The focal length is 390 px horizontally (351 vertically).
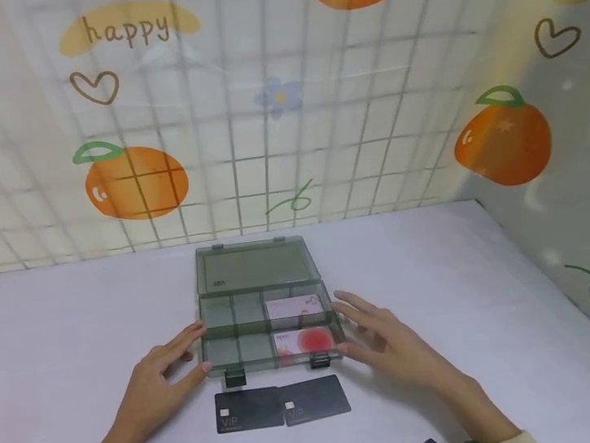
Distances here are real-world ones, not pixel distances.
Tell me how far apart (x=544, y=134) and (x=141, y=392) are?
710mm

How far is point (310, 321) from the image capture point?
0.599 metres

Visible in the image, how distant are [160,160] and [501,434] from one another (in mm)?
559

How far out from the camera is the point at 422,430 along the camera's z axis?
19.58 inches

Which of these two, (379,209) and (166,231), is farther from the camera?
(379,209)

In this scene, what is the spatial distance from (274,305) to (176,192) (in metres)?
0.259

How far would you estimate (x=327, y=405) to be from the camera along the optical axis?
51.1 cm

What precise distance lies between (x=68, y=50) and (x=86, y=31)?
34 mm

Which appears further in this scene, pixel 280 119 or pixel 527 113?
pixel 527 113

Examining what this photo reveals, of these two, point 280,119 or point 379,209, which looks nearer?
point 280,119

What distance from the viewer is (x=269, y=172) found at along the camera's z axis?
65.0cm

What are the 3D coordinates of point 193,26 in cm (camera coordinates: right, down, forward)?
(-12.0, -25.5, 45.0)

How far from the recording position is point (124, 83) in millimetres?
469

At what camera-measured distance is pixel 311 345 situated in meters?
0.574

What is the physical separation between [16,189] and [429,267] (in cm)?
67.1

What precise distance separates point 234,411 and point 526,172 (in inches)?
24.02

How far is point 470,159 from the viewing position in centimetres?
76.2

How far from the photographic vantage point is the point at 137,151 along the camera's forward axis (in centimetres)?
54.7

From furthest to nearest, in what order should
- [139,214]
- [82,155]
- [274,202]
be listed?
[274,202] → [139,214] → [82,155]

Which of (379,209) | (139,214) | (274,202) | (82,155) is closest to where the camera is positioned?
(82,155)

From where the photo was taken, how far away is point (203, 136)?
56.1cm

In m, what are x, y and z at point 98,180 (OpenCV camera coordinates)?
(-0.298, -0.070, 0.560)

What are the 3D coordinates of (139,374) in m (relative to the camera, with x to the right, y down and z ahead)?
(-0.193, 0.212, 0.464)
